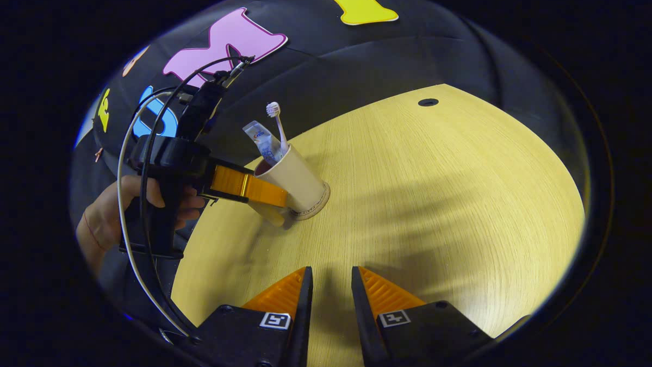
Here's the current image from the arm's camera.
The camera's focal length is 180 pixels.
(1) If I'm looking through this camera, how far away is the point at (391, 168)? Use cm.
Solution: 25.1cm
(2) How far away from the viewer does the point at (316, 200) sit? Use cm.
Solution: 27.5cm
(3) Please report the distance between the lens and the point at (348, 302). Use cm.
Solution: 14.2cm
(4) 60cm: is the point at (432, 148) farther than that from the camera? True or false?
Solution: false
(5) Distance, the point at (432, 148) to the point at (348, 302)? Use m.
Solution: 0.263m
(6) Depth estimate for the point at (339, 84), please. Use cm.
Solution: 41.5cm
